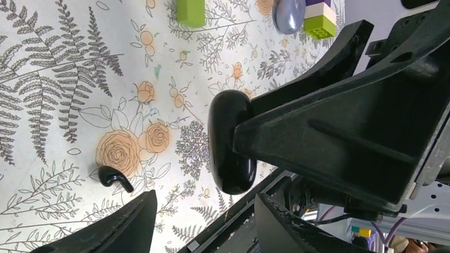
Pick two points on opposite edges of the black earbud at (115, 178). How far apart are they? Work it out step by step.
Physical size ≈ 2.2 cm
Edges: (98, 174), (129, 182)
Size in the image = √((129 − 98)² + (182 − 174)²) = 32 px
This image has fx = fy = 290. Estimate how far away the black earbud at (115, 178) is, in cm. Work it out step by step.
Depth = focal length × physical size / size in the image = 290 × 2.2 / 32 = 19.9 cm
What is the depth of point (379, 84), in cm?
12.4
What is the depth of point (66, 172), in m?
0.19
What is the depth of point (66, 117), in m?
0.19
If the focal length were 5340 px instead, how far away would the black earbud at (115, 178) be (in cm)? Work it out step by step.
Depth = focal length × physical size / size in the image = 5340 × 2.2 / 32 = 367.1 cm
